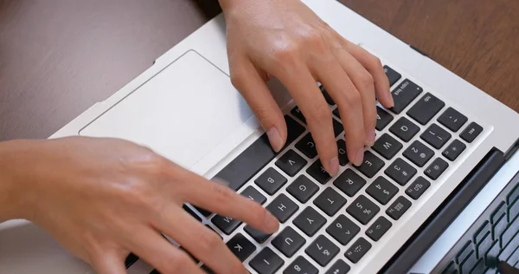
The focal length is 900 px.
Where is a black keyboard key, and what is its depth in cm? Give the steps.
Location: (255, 157)
Edge pixels: (225, 181), (298, 123)
Size in the image = sqrt((298 - 225)^2 + (181 - 123)^2) = 93 px
True size: about 6.9 cm
Distance from the camera = focal length * true size / size in the image = 900 * 6.9 / 93 = 66.8 cm
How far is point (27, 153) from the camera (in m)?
0.643
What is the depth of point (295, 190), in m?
0.646
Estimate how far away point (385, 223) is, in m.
0.636
